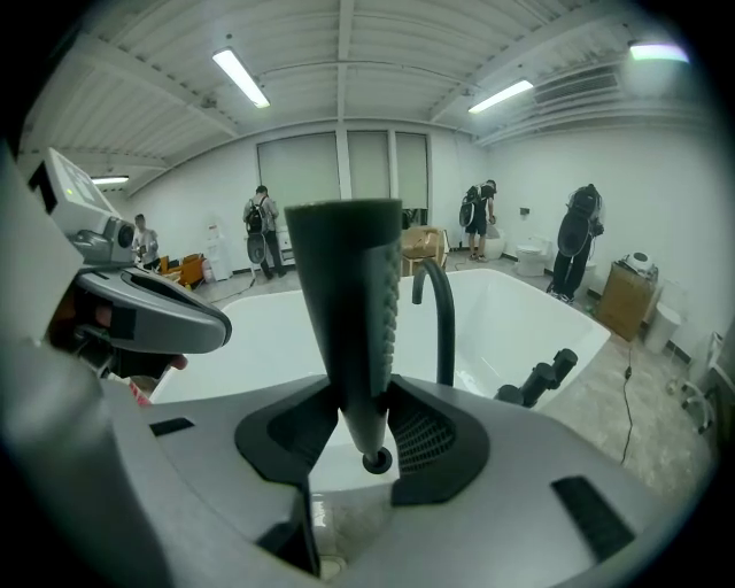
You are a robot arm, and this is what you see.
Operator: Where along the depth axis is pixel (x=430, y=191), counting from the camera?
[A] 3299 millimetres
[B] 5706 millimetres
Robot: [A] 3299 millimetres
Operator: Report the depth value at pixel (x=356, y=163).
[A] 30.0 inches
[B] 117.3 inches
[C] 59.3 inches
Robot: [B] 117.3 inches
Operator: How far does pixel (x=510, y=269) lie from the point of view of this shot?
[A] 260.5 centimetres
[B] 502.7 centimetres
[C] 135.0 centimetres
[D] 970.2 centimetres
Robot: [A] 260.5 centimetres
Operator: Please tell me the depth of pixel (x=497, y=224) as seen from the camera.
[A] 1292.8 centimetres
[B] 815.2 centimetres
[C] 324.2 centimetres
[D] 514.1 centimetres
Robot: [C] 324.2 centimetres
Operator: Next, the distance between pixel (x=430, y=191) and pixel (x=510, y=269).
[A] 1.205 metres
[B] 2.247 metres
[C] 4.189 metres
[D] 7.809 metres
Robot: [B] 2.247 metres
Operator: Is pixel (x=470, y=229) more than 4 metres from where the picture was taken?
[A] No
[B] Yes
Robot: [A] No
